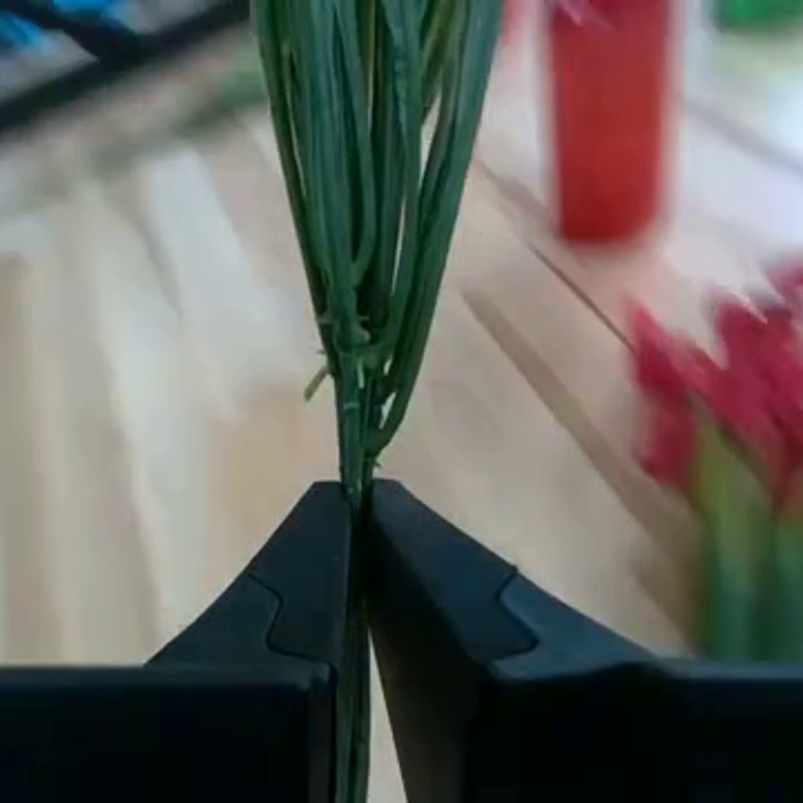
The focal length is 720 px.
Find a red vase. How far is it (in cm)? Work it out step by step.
Pixel: (605, 112)
Opposite edges: (547, 123), (670, 123)
Size in the image = 670 − 547 = 123 px
Real size ≈ 5.0 cm
Depth = focal length × real size / size in the image = 720 × 5.0 / 123 = 29.3 cm
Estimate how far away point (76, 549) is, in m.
0.325
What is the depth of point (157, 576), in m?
0.304
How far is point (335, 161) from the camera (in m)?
0.092
